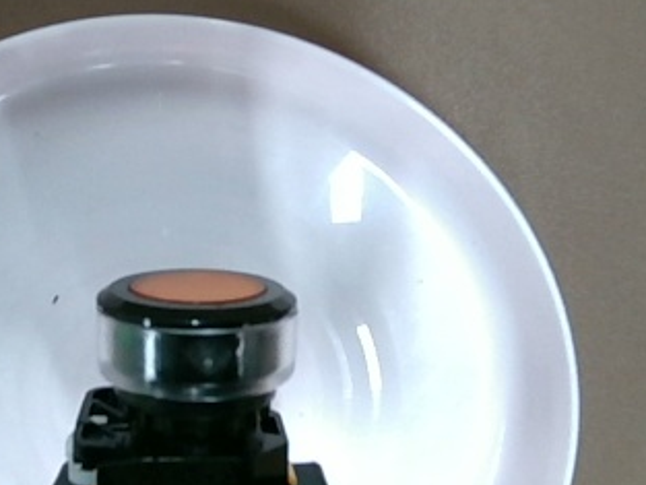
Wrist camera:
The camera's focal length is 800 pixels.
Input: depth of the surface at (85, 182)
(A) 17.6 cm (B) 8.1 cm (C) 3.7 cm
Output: (A)
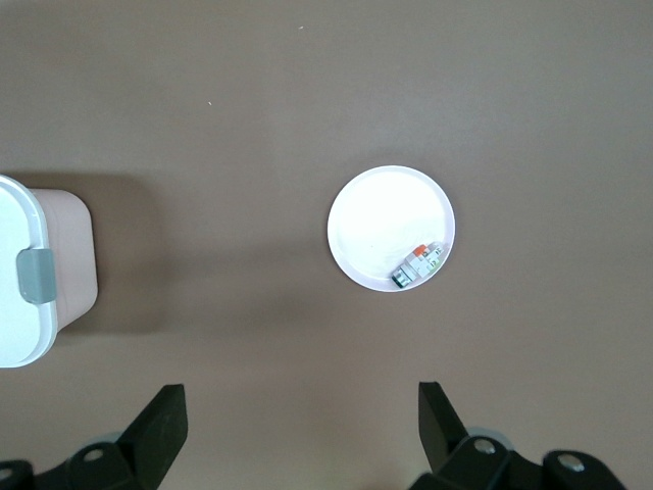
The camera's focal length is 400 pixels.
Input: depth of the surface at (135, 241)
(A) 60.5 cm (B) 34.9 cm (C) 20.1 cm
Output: (A)
